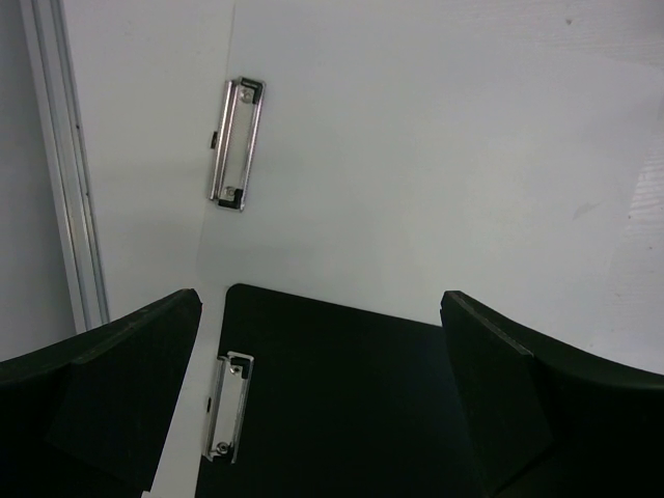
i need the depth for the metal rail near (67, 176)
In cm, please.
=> 32.4
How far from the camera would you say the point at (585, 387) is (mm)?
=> 64
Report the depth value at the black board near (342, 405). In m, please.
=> 0.325
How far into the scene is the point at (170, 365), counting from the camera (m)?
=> 0.125
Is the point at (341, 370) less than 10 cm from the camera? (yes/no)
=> No
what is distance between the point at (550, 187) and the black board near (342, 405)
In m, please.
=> 0.228
